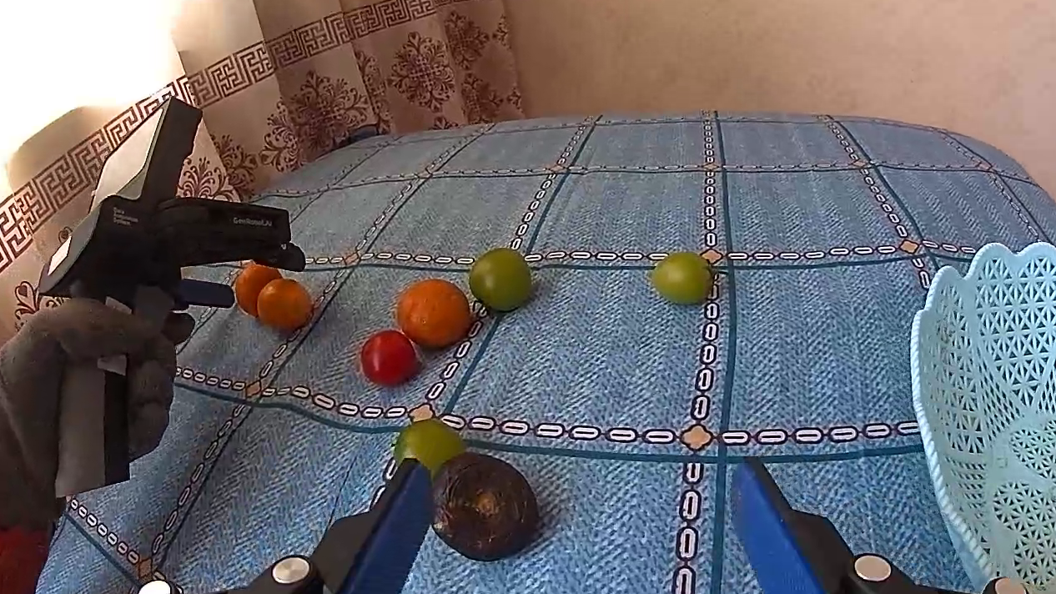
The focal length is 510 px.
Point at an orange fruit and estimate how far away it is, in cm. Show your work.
Position in the image: (432, 310)
Endpoints: (407, 286), (459, 338)
Apparent span = sqrt((459 - 407)**2 + (338 - 286)**2) = 74 px
True span ~ 4.0 cm
Distance from the camera = focal length * true span / apparent span = 510 * 4.0 / 74 = 27.6 cm
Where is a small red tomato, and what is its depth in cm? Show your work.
Position in the image: (390, 359)
Endpoints: (375, 333), (400, 383)
Apparent span = sqrt((400 - 375)**2 + (383 - 333)**2) = 56 px
True span ~ 2.9 cm
Distance from the camera = focal length * true span / apparent span = 510 * 2.9 / 56 = 26.4 cm
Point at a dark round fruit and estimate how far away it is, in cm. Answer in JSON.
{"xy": [488, 517], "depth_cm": 17.4}
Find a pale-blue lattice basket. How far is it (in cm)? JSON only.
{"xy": [1011, 438], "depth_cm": 16.0}
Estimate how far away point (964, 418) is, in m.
0.16
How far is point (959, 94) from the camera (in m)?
0.81
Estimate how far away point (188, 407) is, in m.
0.26
